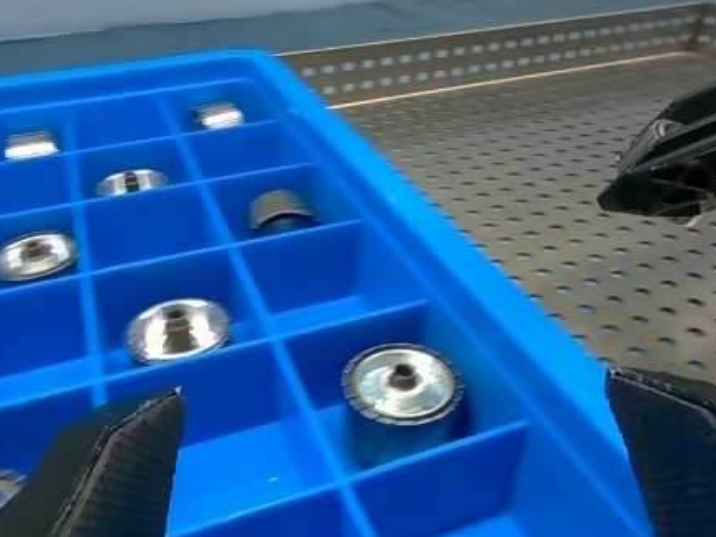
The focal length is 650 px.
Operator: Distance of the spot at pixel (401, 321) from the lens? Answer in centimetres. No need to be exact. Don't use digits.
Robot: twenty-one centimetres
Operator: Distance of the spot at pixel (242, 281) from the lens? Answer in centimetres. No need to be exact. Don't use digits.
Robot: twenty-two centimetres
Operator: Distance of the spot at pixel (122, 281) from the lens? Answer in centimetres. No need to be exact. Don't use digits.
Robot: twenty-two centimetres
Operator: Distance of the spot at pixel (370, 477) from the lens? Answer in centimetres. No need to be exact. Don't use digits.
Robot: fifteen centimetres
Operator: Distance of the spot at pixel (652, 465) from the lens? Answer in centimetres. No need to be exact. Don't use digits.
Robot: nine centimetres
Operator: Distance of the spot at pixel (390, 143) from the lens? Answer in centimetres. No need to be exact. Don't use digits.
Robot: forty-five centimetres
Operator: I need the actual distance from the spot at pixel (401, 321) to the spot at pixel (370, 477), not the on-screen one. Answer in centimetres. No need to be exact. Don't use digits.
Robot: six centimetres
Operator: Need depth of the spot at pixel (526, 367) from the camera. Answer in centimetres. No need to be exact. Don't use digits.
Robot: sixteen centimetres
